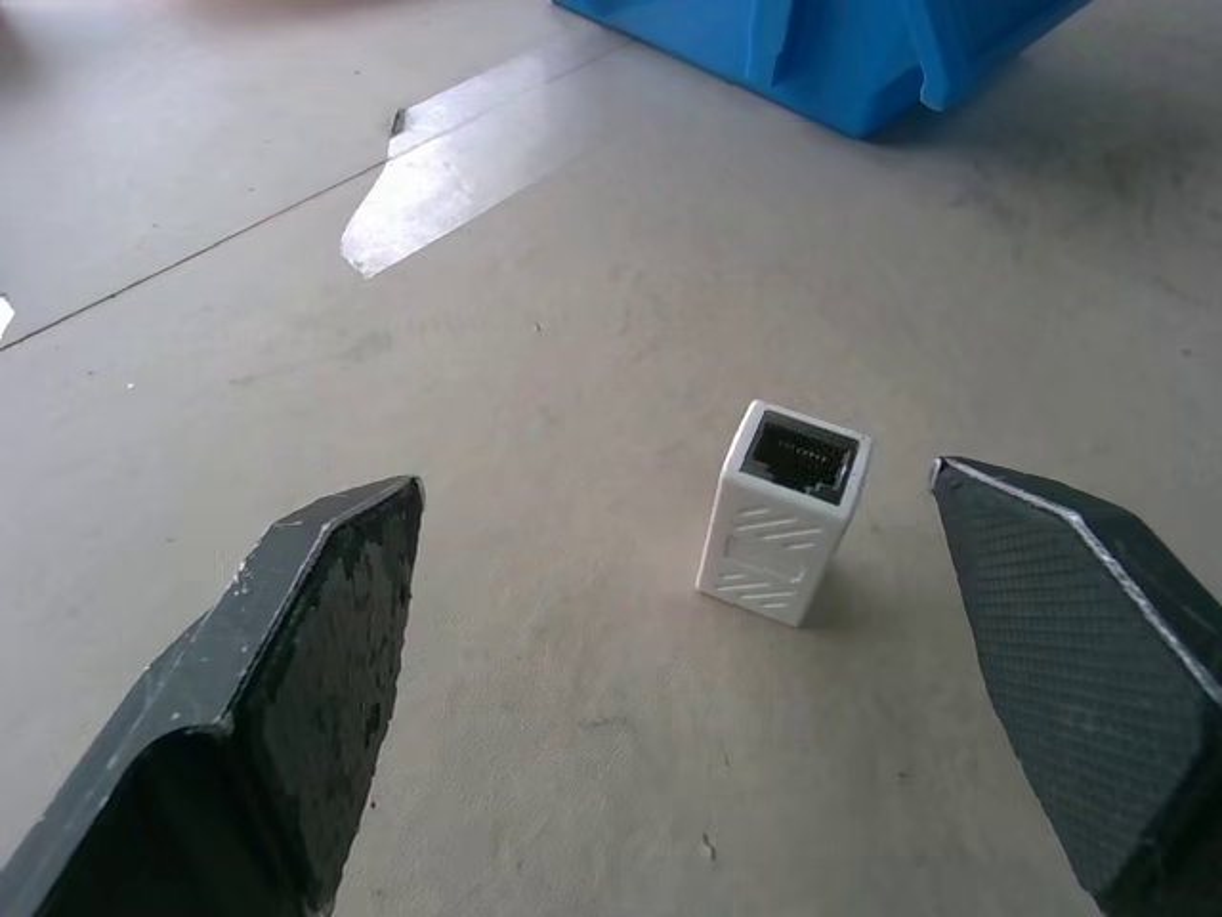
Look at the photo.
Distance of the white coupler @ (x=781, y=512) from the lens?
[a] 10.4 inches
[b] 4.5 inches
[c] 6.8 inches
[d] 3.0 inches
b
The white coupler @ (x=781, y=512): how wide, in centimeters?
2.0 centimeters.
